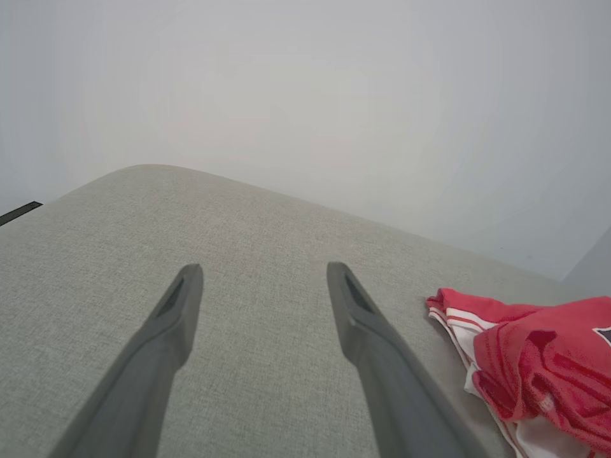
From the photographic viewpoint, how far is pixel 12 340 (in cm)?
18.6

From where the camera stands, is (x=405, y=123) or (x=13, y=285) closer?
(x=13, y=285)

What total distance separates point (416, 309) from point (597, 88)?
0.586 m

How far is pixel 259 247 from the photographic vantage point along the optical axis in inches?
13.35

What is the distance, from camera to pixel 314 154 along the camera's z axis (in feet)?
2.280

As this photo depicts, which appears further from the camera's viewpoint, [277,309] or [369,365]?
[277,309]

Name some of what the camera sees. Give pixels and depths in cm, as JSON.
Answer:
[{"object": "garment", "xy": [554, 360], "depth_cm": 22.2}]

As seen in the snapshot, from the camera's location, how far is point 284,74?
627 millimetres

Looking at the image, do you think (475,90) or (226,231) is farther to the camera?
(475,90)

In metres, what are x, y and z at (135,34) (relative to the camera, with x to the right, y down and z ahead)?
(-0.352, -0.408, 0.617)

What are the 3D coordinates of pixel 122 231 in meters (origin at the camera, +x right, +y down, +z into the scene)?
(-0.193, 0.003, 0.310)

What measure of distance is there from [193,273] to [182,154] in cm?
71.1

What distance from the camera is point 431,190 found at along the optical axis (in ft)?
2.303

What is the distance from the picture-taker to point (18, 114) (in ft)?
2.354

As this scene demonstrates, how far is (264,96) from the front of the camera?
2.134 feet

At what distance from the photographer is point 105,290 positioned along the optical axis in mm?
240

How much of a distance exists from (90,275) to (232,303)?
128 millimetres

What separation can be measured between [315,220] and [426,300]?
0.177 meters
